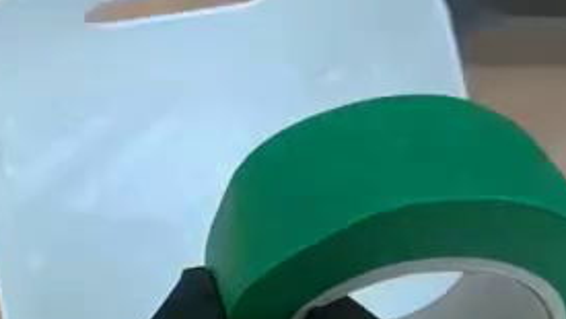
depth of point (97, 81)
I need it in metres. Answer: 0.208 m
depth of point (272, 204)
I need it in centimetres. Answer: 9.0 cm
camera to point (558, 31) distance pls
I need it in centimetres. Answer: 30.6 cm
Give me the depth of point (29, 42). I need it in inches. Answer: 6.4 in
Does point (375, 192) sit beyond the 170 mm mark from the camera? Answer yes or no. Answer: no
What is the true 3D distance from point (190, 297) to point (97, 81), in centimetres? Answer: 13.2 cm
